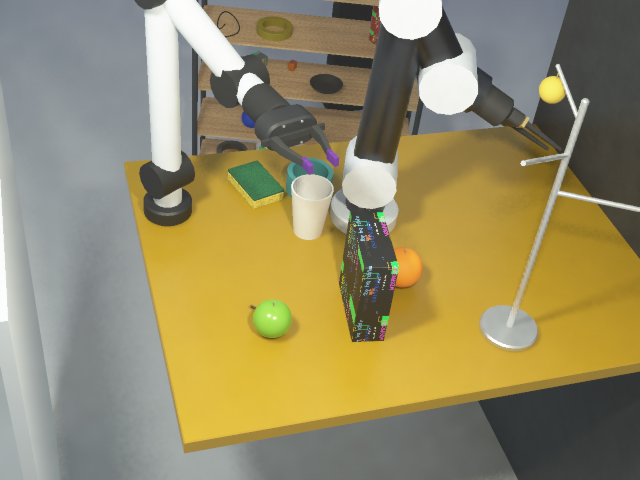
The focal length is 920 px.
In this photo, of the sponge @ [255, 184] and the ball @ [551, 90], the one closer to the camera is the ball.
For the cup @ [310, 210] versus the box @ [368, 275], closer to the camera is the box.
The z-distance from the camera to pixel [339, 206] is 1.86 m.
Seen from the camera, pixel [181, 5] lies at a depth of 1.53 m.
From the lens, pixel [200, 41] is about 1.57 m away.
